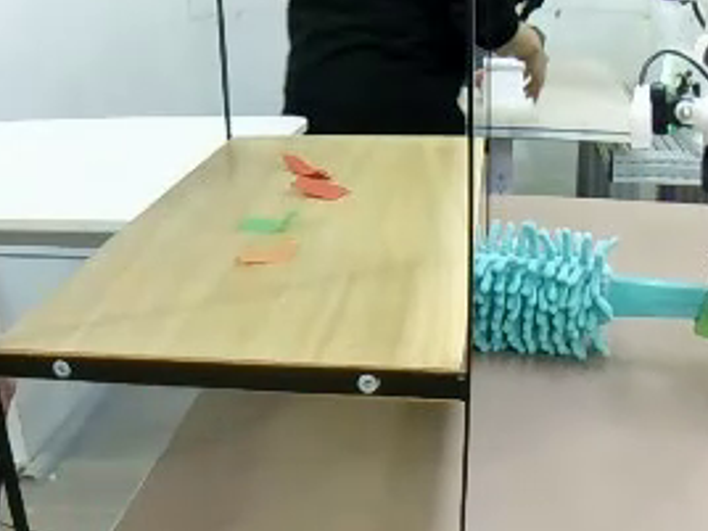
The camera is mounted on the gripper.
### Give me the range from the camera to pixel column 418, row 268. Use m. No need to be exact.
Estimated at 0.5 m.

### Distance from camera to pixel column 70, row 416 minus distance to pixel column 77, row 202: what is it? Use m. No need to be exact.
0.8 m.

### Which has the larger depth value, pixel column 260, row 67 or pixel column 30, row 117?
Pixel column 260, row 67 is farther.

### Give me the range from the camera to pixel column 99, row 72. Use m. No need to be exact.
Close to 2.6 m.

### the depth at pixel column 278, row 365? Use m. No need to be exact.
Looks like 0.4 m.

